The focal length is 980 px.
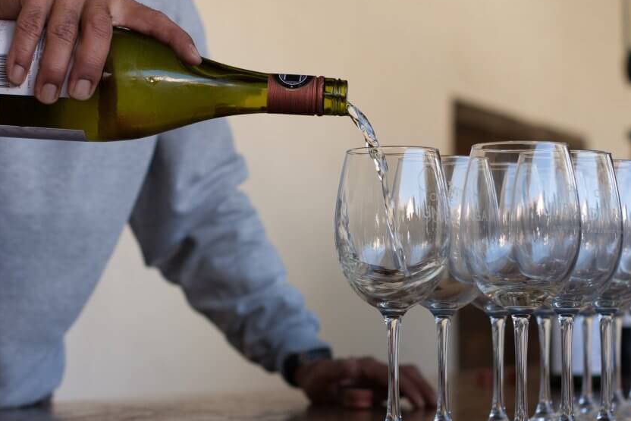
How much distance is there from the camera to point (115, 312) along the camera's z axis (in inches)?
91.7

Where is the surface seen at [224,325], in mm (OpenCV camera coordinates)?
(-125, 158, 1342)

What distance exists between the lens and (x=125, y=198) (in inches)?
46.3

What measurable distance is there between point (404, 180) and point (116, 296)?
1.78 meters

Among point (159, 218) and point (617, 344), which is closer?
point (617, 344)

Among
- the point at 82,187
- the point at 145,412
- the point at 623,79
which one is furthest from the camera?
the point at 623,79

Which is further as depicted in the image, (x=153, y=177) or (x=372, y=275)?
(x=153, y=177)

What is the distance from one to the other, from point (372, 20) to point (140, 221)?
1972 millimetres

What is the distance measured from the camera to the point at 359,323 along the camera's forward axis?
317 cm

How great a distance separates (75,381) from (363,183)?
1752 mm

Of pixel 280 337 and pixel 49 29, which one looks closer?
pixel 49 29

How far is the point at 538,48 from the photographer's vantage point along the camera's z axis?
171 inches

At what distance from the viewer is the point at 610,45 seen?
16.7 feet

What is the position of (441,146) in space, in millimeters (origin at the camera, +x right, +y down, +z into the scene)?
(456, -230, 3541)

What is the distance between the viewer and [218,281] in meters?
1.33

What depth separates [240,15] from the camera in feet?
8.46

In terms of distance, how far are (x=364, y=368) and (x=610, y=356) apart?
354mm

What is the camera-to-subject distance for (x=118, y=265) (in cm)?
232

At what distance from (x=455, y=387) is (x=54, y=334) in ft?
1.59

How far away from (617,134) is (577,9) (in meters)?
0.75

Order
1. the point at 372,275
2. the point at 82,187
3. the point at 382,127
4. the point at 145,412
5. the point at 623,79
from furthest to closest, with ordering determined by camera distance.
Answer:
the point at 623,79
the point at 382,127
the point at 82,187
the point at 145,412
the point at 372,275

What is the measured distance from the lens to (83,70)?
66 centimetres

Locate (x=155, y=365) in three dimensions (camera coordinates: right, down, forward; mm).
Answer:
(-403, 388, 2455)
